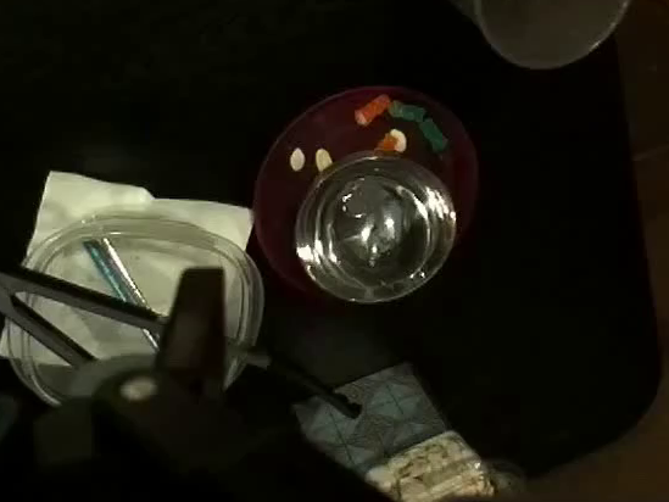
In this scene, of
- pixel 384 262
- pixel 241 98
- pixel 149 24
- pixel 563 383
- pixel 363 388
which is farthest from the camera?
pixel 563 383

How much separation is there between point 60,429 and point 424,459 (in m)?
0.59

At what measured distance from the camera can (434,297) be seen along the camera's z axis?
0.79m

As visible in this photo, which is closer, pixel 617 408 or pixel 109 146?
pixel 109 146

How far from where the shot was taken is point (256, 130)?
671mm

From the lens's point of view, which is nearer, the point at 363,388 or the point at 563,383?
the point at 363,388

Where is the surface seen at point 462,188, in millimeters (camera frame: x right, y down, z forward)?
(104, -52, 735)

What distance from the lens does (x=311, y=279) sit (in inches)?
28.50

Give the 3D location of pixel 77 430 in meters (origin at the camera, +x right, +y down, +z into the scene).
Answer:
(-0.033, 0.023, 0.114)

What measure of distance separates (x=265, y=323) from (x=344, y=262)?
0.354 ft

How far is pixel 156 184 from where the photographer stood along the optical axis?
668mm

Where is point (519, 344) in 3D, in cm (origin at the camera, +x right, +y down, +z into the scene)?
(17.2, 8.7, 84.8)

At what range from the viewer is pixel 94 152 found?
2.109 feet

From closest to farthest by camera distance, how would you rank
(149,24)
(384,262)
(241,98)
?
(149,24), (241,98), (384,262)

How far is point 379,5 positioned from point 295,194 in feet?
0.51

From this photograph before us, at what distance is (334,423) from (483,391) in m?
0.17

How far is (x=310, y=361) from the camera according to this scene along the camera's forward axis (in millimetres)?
788

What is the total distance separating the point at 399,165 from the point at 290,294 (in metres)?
0.15

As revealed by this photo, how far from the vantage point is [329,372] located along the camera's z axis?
799 millimetres

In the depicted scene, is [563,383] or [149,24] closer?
[149,24]

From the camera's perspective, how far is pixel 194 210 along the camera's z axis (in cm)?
68.1

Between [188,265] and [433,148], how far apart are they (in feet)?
0.71

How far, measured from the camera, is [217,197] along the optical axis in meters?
0.69
